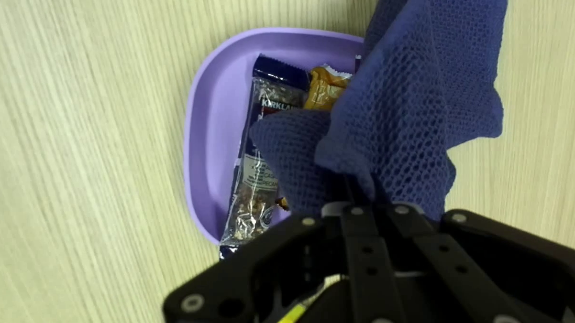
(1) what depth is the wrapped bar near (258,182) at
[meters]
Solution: 0.269 m.
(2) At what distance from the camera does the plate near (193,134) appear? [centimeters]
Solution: 26.0 cm.
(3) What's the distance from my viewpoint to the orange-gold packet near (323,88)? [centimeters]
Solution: 26.4 cm.
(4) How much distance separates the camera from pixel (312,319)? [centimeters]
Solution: 8.1 cm.
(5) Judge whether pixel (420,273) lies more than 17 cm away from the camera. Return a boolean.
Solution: False
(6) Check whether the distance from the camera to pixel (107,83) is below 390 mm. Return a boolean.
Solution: True
